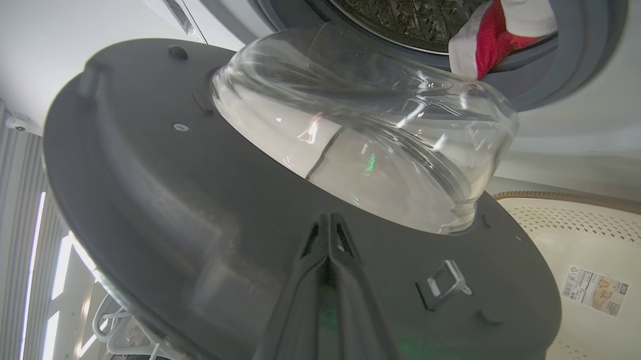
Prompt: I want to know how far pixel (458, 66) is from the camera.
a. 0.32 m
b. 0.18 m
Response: a

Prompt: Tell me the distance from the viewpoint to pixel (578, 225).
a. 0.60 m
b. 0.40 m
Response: b

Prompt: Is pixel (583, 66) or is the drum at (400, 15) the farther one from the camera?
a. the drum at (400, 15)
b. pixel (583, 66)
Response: a

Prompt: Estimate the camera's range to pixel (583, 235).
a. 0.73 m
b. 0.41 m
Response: b

